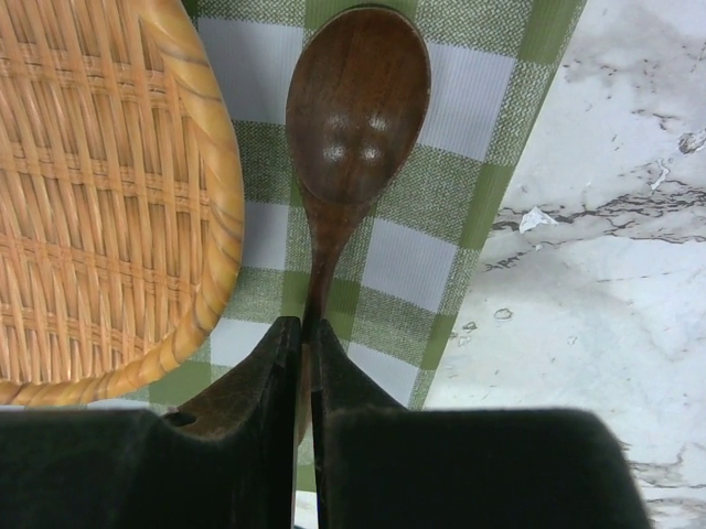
Question: Give me the depth of the surface at column 120, row 42. Use inches. No need to be exact. Answer in a sentence.
Answer: It's about 4 in away.

Question: How far does the surface at column 555, row 366 sit from the surface at column 258, row 155, in inches? No need to be exact. Answer in a sentence.
Answer: It's about 5 in.

Question: Is the surface at column 555, row 366 nearer the camera than the surface at column 520, row 263, or is it the reverse? Answer in a sentence.
Answer: The surface at column 520, row 263 is the nearer one.

Question: how far away is the surface at column 397, row 172 from the camera in this shot
Use inches. No need to be exact. Tell me briefly.
Answer: Depth: 5 in.

Question: Give the depth of the surface at column 640, row 213 relative to the camera. Use inches. No need to be exact. Tell me briefly.
Answer: Maybe 6 in.

Question: How far is the surface at column 258, row 155 from me, looking through this camera, in inches? No need to be exact. Tell me briefly.
Answer: 5 in.

